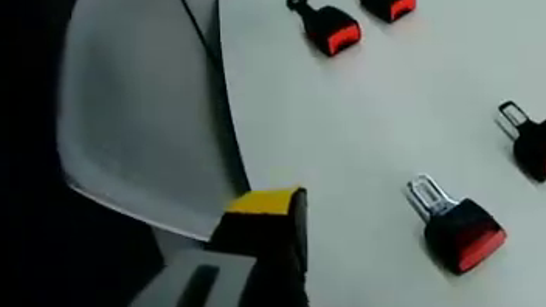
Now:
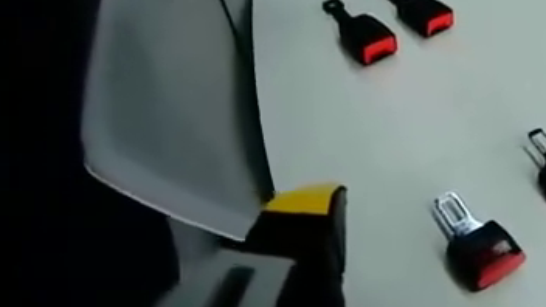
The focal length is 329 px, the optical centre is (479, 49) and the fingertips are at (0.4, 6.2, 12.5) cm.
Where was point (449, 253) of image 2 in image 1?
[427, 236]
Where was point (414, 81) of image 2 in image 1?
[381, 66]
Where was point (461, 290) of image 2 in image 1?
[443, 274]
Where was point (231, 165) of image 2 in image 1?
[206, 166]
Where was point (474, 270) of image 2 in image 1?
[454, 251]
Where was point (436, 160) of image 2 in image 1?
[408, 142]
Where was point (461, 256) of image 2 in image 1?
[439, 238]
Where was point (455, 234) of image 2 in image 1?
[431, 216]
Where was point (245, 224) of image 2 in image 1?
[211, 224]
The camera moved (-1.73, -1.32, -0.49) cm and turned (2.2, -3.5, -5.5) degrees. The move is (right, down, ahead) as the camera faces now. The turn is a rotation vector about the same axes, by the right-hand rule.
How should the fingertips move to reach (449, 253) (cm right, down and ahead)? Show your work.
Match in image 1: (427, 236)
Lens distortion: too large to triangulate
Estimated depth: about 21.8 cm
Right of the camera: about -2.4 cm
Down from the camera: about 15.7 cm
From the fingertips = (right, down, depth) - fingertips = (-2.4, 15.7, 21.8) - (0.4, 6.2, 12.5) = (-2.8, 9.5, 9.3) cm
Between the fingers? no
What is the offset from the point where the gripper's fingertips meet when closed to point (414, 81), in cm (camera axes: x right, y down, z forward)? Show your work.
Match in image 1: (381, 66)
Lens distortion: too large to triangulate
Estimated depth: about 36.7 cm
Right of the camera: about -7.4 cm
Down from the camera: about 3.6 cm
From the fingertips = (right, down, depth) - fingertips = (-7.4, 3.6, 36.7) - (0.4, 6.2, 12.5) = (-7.8, -2.6, 24.2) cm
Between the fingers? no
